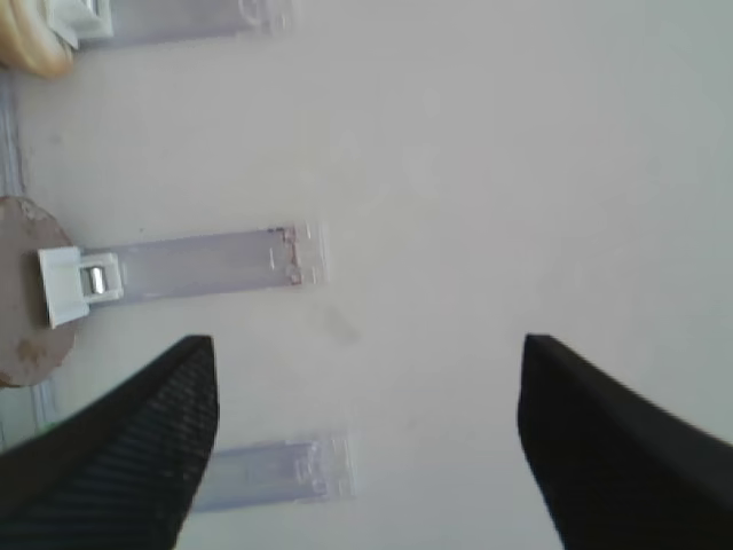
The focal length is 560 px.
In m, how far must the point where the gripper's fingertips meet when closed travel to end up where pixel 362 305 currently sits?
0.203

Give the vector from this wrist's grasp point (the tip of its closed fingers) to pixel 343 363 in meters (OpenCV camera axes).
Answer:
(-0.015, 0.037, 0.205)

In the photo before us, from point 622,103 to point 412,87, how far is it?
0.120 m

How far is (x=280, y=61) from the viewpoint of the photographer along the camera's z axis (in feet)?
1.044

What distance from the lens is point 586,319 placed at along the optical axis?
1.075 feet

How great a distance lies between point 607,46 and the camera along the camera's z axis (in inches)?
12.61

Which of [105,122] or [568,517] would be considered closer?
[568,517]

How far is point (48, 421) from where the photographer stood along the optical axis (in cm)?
32.7

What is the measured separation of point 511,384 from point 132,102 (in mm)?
271

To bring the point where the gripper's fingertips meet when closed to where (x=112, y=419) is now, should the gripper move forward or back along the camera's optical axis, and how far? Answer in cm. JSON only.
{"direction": "back", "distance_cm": 3.9}

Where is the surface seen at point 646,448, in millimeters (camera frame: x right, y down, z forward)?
(37, 25, 75)

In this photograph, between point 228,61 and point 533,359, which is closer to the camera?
point 533,359

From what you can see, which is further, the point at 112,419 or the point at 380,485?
the point at 380,485

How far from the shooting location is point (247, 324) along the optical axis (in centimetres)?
32.5

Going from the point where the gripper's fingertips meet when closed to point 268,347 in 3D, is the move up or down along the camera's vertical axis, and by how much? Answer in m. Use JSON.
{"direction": "down", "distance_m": 0.028}

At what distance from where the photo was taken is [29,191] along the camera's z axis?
1.053 ft

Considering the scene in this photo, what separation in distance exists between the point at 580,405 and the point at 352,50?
10.62 inches

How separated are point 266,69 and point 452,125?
0.111m

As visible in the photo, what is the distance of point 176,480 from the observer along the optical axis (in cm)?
10.0

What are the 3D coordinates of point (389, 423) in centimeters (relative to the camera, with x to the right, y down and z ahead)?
(1.2, 9.8, 32.9)

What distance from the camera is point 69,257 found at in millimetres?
291

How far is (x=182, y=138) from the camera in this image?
320 millimetres

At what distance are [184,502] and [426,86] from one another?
0.876 feet

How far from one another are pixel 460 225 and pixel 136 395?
0.253m

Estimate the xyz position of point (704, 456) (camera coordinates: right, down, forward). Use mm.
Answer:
(43, 26, 73)

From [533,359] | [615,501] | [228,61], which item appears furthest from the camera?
[228,61]

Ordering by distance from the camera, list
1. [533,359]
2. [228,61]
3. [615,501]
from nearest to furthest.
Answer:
[615,501]
[533,359]
[228,61]
